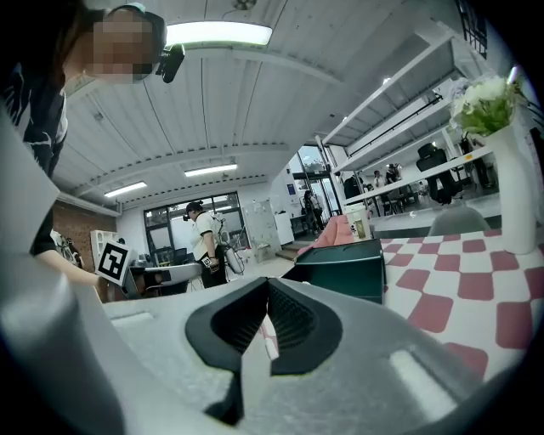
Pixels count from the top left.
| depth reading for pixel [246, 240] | 14.6 feet |
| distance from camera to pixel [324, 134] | 19.6 feet |
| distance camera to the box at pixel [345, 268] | 0.9 feet |
